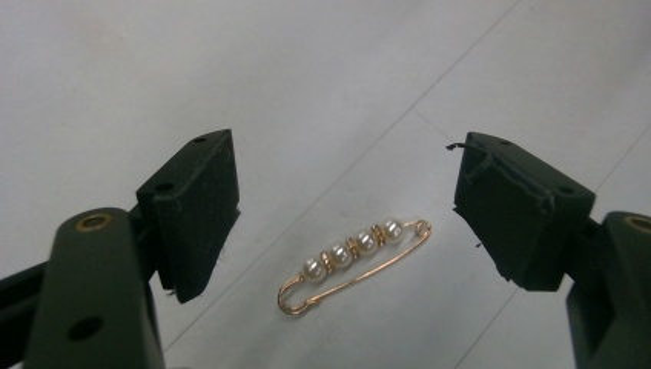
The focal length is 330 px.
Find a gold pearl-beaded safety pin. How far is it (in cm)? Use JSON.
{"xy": [335, 259], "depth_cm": 14.8}
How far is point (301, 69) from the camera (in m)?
0.181
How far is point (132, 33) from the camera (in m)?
0.192
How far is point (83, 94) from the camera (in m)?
0.181
